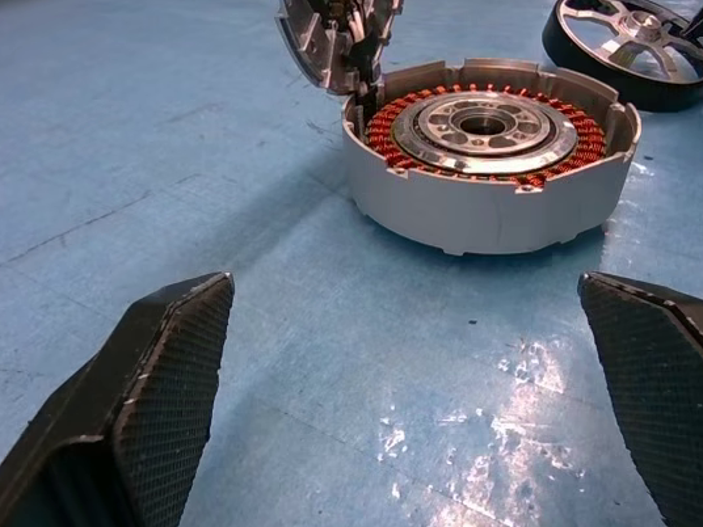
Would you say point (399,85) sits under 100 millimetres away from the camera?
No.
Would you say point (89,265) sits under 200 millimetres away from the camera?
Yes.
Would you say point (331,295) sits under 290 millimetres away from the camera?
Yes.
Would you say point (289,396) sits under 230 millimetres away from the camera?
Yes.
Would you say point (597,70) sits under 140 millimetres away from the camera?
No.
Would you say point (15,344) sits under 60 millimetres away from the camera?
No.
